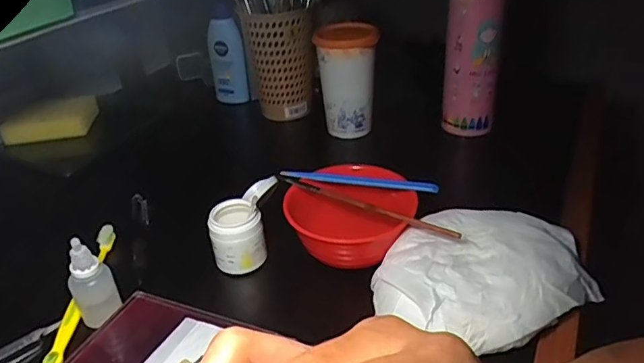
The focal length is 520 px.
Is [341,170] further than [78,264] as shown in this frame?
Yes

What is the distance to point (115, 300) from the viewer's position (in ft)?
1.358

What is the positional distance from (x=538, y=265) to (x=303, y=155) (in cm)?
38.0

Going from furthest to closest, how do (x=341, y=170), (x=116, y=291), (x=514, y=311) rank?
(x=341, y=170) → (x=116, y=291) → (x=514, y=311)

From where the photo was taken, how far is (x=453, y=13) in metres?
0.590

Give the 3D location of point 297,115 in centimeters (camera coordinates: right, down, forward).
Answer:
(-3.4, -9.0, 70.5)

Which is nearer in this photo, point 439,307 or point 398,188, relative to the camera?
point 439,307

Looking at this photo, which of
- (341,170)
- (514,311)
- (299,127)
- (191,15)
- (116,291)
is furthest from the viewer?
(191,15)

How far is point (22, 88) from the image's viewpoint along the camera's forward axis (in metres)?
0.774

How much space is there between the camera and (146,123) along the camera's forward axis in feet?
2.531

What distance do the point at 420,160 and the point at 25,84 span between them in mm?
593

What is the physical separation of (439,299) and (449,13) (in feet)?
1.231

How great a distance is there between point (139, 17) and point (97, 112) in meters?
0.279

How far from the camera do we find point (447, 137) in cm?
64.7

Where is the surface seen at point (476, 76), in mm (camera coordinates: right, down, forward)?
(178, -120, 595)

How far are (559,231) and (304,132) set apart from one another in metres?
0.369

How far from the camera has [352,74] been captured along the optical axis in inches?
23.35

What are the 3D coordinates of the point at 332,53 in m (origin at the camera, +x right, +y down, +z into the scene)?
(0.012, -0.144, 0.582)

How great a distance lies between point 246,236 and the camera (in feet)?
1.402

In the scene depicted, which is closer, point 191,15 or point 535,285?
point 535,285

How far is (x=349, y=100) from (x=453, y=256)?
0.282 metres

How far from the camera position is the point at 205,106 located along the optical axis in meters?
0.792

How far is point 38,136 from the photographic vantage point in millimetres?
670
